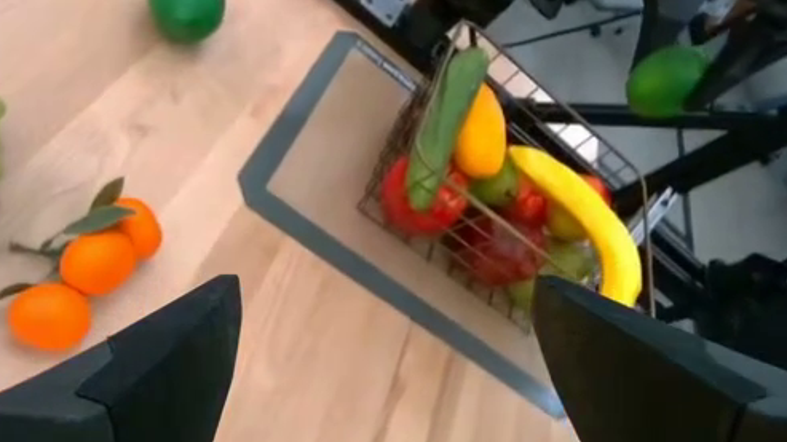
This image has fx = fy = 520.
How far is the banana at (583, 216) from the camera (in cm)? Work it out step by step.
Real size ≈ 15.4 cm
Opposite edges: (539, 150), (637, 296)
Size in the image = √((637 − 539)² + (296 − 150)²) = 176 px
Distance = focal length × real size ÷ size in the image = 520 × 15.4 ÷ 176 = 45.5 cm
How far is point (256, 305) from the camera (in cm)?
40.3
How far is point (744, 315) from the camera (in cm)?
74.0
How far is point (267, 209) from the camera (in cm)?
44.6
